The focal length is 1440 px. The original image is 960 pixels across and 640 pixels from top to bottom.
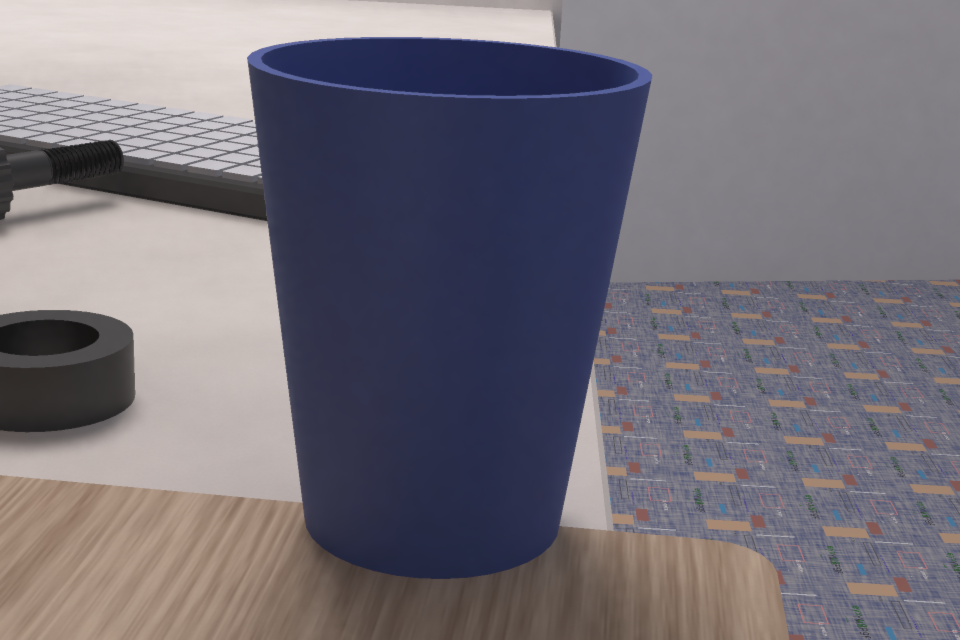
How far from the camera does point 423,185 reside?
0.939ft

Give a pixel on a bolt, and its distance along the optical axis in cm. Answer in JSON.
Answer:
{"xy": [56, 167], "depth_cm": 61.8}

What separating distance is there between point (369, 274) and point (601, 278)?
0.177 ft

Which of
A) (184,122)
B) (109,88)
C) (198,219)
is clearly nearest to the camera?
(198,219)

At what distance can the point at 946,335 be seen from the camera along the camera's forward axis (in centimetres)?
357.7

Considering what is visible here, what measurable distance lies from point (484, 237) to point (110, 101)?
54.9 centimetres

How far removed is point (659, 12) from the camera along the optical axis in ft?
12.036

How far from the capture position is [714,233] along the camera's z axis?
389.0 cm

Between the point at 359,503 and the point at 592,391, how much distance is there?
14.2cm

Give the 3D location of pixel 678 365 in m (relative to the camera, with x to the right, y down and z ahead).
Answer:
(0.452, 0.104, 3.272)

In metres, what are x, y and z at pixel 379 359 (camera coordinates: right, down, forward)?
(-0.021, 0.008, 0.305)

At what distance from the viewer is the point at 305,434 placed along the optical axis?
0.329m

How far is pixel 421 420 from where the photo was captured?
0.309 meters

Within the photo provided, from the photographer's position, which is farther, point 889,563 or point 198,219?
point 889,563

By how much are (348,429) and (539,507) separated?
0.161ft

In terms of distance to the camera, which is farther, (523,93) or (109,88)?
(109,88)

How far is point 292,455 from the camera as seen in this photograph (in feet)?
1.282

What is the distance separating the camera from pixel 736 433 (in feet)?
9.517
